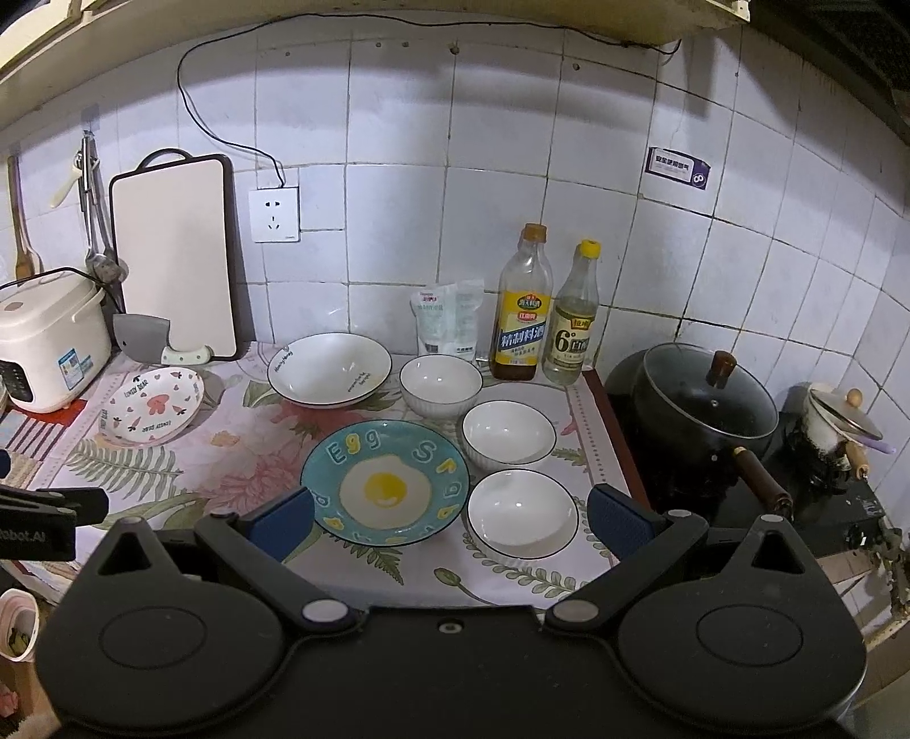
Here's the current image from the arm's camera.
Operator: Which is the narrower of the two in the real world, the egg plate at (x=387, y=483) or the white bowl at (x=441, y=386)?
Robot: the white bowl
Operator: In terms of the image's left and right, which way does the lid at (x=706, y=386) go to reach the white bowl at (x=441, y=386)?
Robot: left
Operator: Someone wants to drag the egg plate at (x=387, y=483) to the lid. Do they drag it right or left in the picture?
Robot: right
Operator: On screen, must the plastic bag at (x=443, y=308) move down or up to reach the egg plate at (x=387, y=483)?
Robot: down
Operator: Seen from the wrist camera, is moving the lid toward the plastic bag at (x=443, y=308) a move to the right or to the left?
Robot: left
